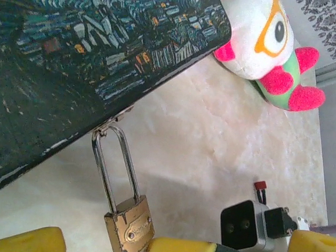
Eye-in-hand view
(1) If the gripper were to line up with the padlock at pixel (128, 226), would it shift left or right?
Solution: left
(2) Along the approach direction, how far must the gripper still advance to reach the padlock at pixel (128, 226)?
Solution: 3.5 centimeters
